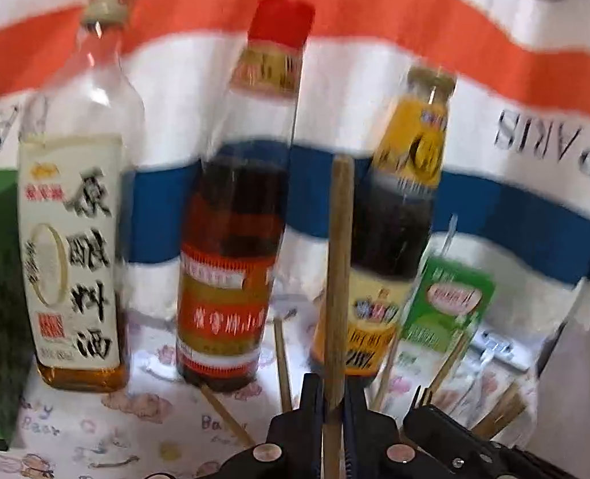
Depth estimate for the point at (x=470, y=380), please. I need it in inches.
11.6
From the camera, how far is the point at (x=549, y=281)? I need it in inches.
9.0
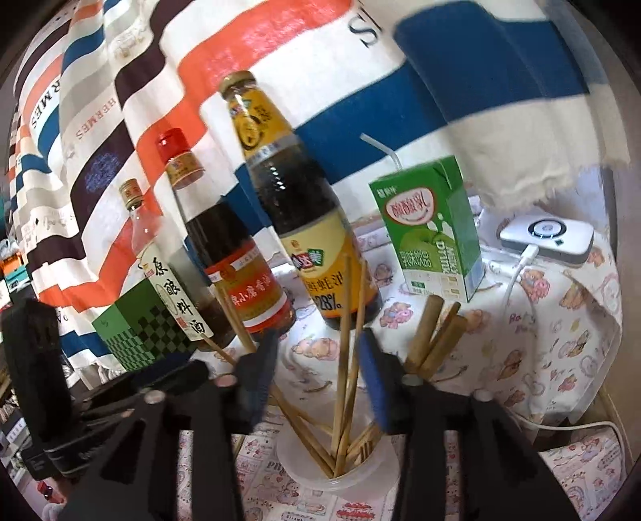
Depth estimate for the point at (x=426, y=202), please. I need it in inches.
6.0
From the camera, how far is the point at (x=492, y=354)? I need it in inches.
6.7
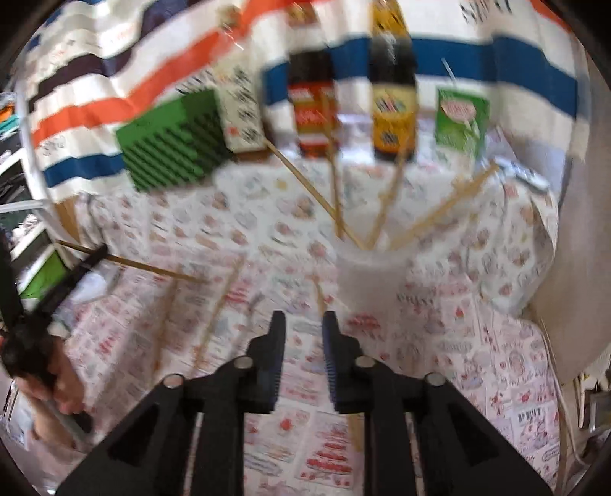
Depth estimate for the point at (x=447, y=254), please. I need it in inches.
11.7
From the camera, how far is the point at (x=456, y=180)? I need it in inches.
9.0
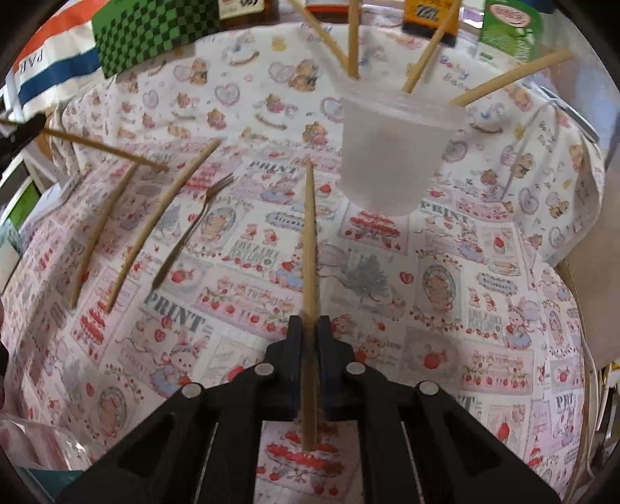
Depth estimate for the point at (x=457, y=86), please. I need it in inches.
5.5
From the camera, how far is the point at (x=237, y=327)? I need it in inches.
5.1
